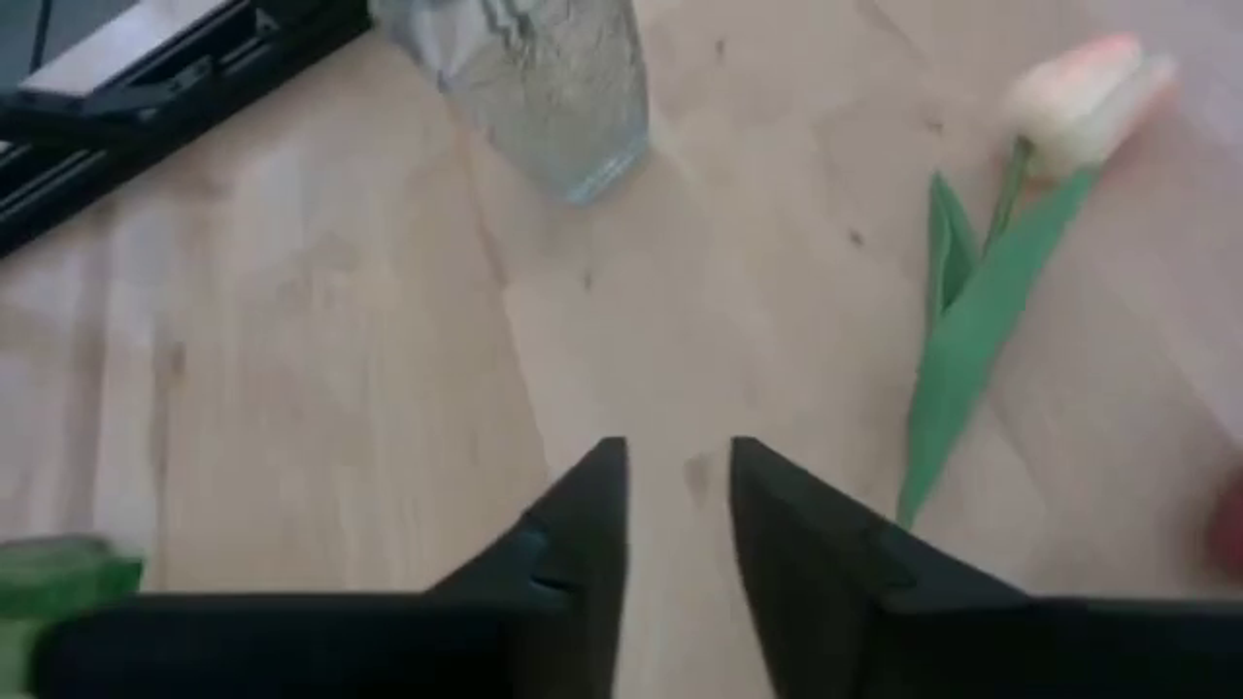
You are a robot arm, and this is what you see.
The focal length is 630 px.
distance from camera to the cream tulip seen at (1080, 103)	19.0 centimeters
width across the cream tulip seen at (1080, 103)	3.3 centimeters
